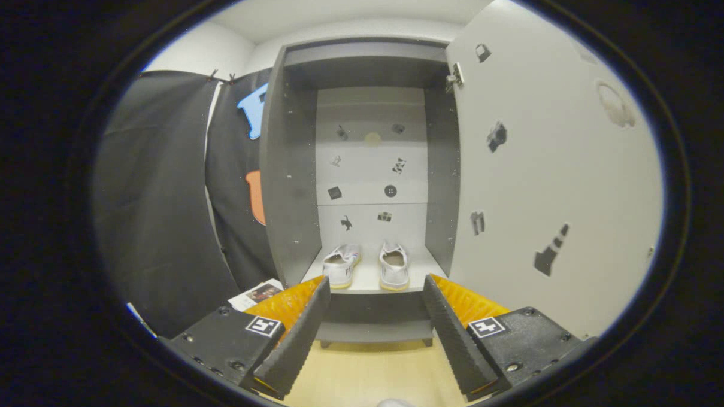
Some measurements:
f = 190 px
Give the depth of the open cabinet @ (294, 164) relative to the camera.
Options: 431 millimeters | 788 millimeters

431 millimeters

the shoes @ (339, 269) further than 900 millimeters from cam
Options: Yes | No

No

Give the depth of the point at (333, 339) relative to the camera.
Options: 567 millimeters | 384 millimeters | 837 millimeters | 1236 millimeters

384 millimeters

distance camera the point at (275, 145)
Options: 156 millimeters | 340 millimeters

340 millimeters

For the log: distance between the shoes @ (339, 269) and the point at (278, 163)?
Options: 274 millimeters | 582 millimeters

274 millimeters

